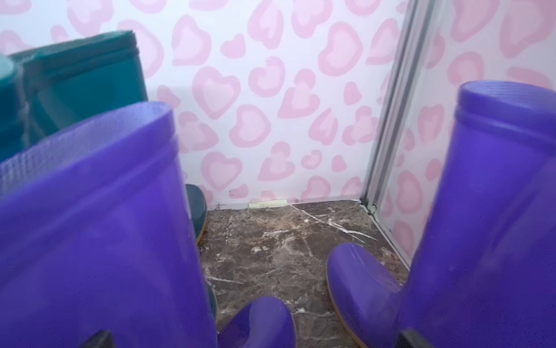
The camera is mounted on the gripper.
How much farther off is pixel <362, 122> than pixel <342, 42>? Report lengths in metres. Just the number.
0.074
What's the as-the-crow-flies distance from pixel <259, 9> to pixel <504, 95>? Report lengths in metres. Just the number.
0.332
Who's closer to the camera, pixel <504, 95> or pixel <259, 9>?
pixel <504, 95>
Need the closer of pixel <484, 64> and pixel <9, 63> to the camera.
pixel <9, 63>
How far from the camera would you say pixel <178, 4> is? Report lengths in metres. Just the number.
0.386
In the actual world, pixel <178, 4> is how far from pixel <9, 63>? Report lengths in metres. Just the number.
0.349
